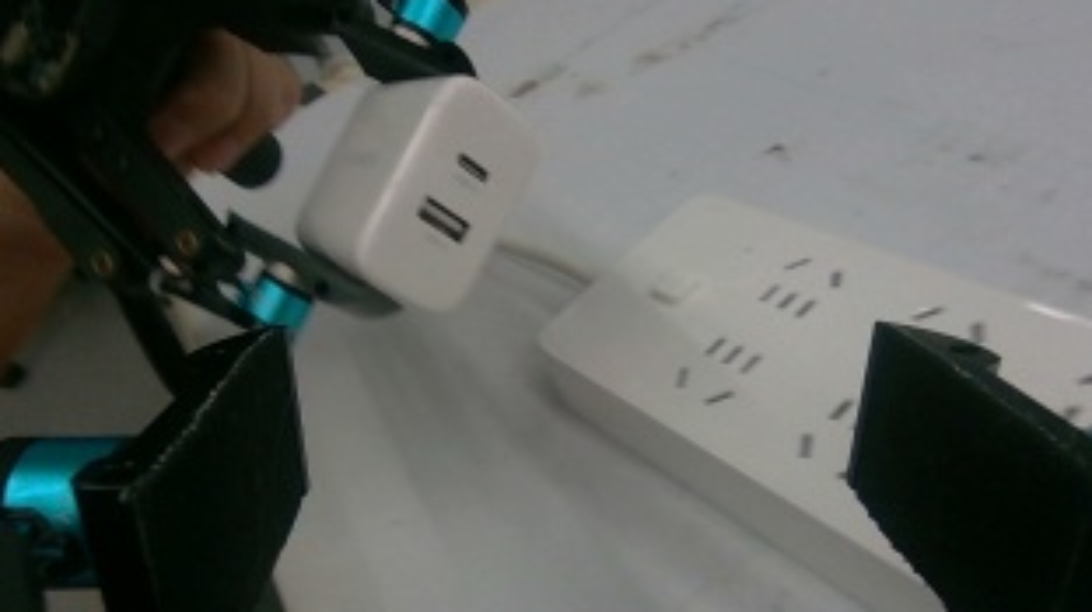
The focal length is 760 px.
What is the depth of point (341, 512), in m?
0.277
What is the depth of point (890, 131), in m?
0.306
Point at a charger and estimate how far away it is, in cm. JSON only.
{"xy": [414, 187], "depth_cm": 16.4}
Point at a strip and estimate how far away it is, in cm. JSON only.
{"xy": [827, 396], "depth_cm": 20.3}
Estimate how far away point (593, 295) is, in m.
0.258
